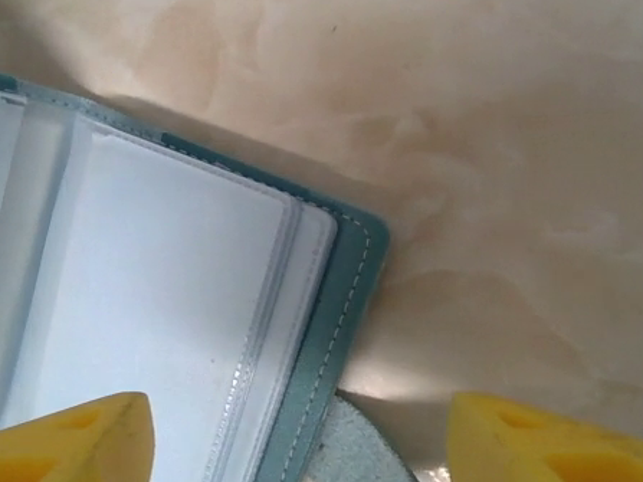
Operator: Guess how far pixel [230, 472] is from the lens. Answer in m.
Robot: 0.136
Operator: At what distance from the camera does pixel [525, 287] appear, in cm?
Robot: 11.4
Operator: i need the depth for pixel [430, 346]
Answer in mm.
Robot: 121
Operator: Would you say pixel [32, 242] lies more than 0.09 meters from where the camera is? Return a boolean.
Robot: true
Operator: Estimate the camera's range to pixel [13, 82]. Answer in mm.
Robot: 126
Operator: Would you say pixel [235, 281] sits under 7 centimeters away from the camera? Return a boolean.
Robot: false
